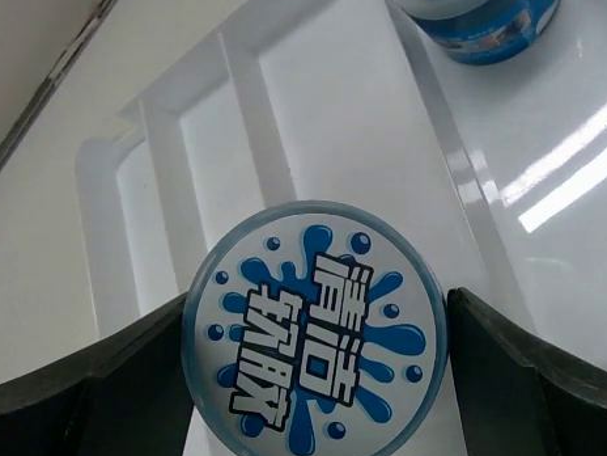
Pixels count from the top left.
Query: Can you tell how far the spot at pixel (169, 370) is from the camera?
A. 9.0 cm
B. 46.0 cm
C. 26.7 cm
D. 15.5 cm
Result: A
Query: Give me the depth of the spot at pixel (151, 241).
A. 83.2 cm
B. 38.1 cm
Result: B
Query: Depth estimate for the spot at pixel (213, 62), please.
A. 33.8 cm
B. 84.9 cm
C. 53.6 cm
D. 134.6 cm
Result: A
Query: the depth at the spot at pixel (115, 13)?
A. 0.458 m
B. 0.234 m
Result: A
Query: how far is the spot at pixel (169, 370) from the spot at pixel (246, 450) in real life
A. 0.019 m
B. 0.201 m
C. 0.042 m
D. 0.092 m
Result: C
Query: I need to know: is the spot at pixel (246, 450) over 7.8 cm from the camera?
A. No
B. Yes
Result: B
